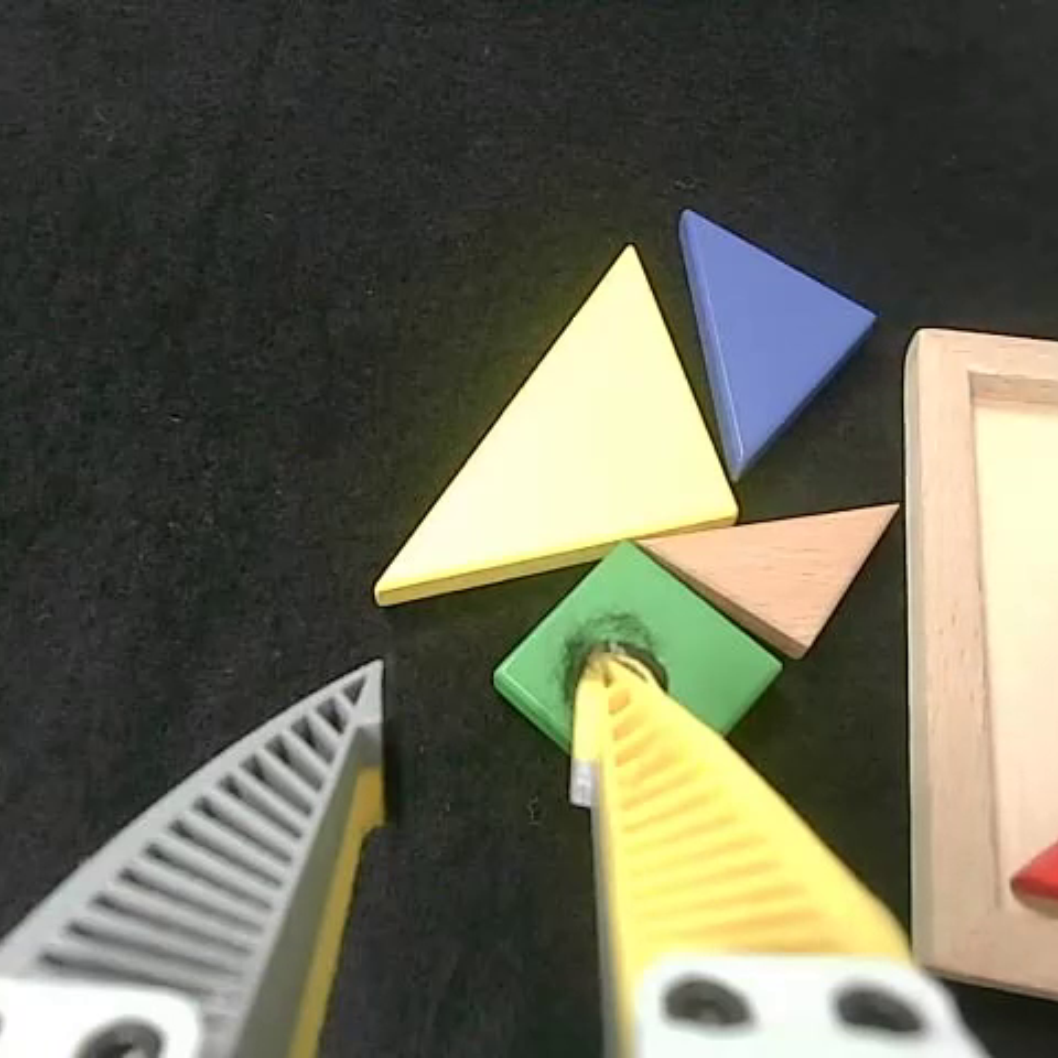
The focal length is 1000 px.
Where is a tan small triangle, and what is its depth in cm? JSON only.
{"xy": [779, 578], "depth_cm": 17.7}
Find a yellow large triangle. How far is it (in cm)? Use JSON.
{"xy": [596, 457], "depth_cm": 18.8}
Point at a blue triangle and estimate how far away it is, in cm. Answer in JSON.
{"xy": [779, 331], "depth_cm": 20.0}
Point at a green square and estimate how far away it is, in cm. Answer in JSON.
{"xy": [631, 600], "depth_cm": 17.2}
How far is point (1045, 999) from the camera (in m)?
0.149
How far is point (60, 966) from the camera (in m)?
0.081
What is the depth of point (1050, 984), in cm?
14.6
